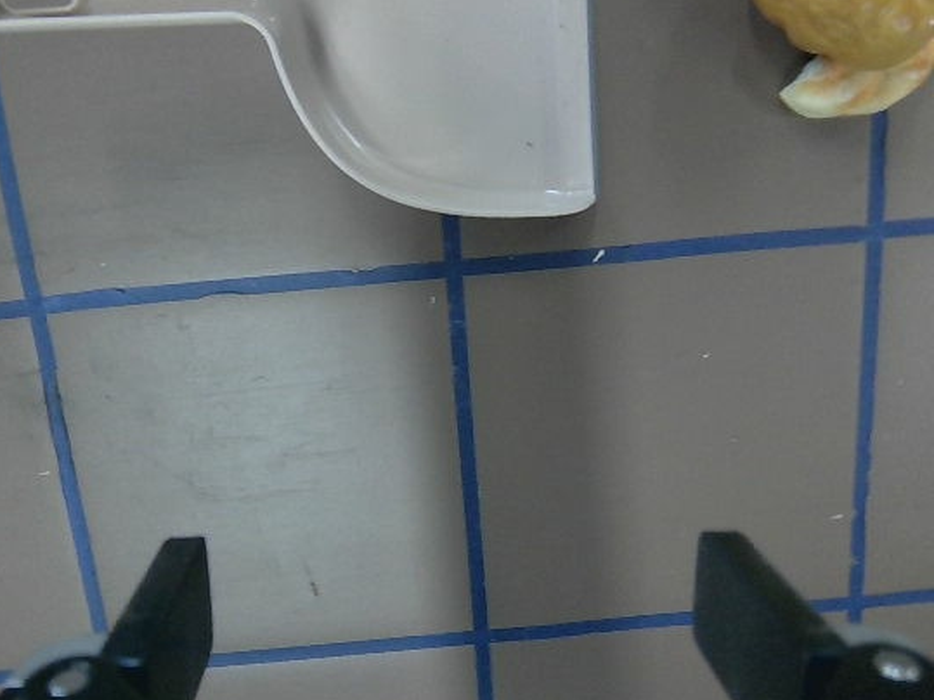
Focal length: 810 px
In the direction the gripper is pointing, how far off is the dustpan seen at (x=432, y=51) in inches? Roughly is fine. Digits only.

12

Need the vertical delta between the gripper's pointing axis and the dustpan seen at (x=432, y=51) in end-effector coordinates. Use inches. Roughly is fine. Digits only. Positive means up.

5

